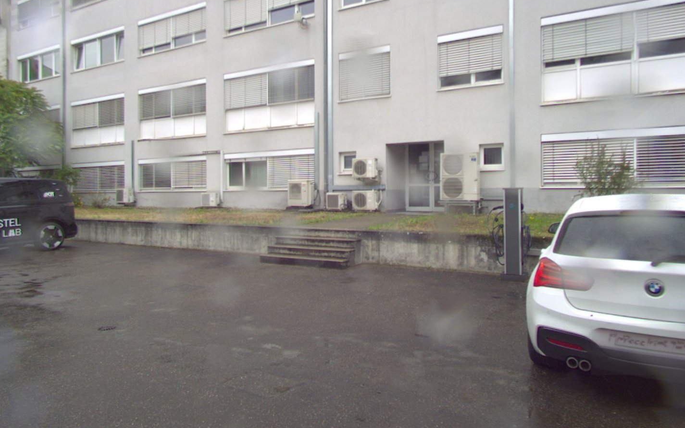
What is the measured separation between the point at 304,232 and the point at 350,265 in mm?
1646

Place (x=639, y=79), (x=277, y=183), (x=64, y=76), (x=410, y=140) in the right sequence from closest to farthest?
(x=639, y=79) → (x=410, y=140) → (x=277, y=183) → (x=64, y=76)

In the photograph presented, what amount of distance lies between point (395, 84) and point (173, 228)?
791 centimetres

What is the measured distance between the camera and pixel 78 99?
23404 mm

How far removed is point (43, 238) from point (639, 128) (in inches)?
600

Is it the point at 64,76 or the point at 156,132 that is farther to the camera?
the point at 64,76

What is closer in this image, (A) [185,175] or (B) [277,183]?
(B) [277,183]

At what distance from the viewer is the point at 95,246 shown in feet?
44.2

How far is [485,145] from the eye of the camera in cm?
1392

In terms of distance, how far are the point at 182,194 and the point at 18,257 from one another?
344 inches

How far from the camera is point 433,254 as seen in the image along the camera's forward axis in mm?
8958

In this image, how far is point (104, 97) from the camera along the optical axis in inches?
877

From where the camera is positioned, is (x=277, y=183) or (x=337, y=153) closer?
(x=337, y=153)

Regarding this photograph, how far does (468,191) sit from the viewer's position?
1351 cm

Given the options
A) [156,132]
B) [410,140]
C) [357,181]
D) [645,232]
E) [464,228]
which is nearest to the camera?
[645,232]

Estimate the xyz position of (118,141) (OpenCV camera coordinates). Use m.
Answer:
(-10.62, -3.32, 22.15)

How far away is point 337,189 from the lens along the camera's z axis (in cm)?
1613

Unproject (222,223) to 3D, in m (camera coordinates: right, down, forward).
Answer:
(-3.04, 0.24, 12.03)

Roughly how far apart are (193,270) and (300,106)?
9227 mm

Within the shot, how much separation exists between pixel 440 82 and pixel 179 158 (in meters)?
11.4

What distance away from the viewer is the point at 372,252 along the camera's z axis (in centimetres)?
958

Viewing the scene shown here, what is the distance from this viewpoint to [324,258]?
30.9 ft

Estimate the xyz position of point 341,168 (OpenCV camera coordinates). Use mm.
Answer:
(-53, -1505, 16210)
